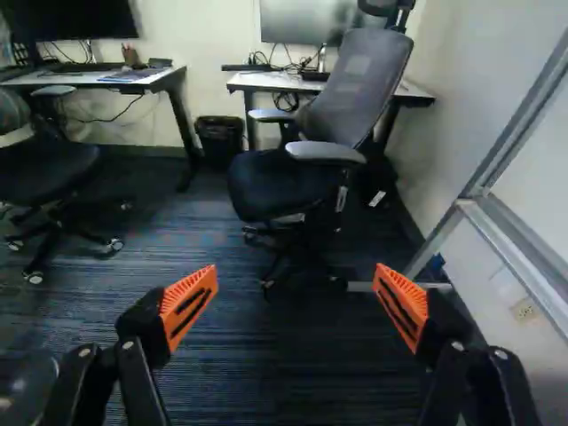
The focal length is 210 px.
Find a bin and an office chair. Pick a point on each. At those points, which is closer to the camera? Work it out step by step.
Bin: at (219, 137), depth ≈ 166.3 cm
Office chair: at (332, 115), depth ≈ 81.3 cm
Depths: 81.3 < 166.3
Closer: office chair
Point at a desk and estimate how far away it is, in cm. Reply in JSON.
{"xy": [244, 81], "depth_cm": 120.7}
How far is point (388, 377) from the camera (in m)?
0.845
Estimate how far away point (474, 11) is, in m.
0.968
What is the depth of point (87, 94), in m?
1.641
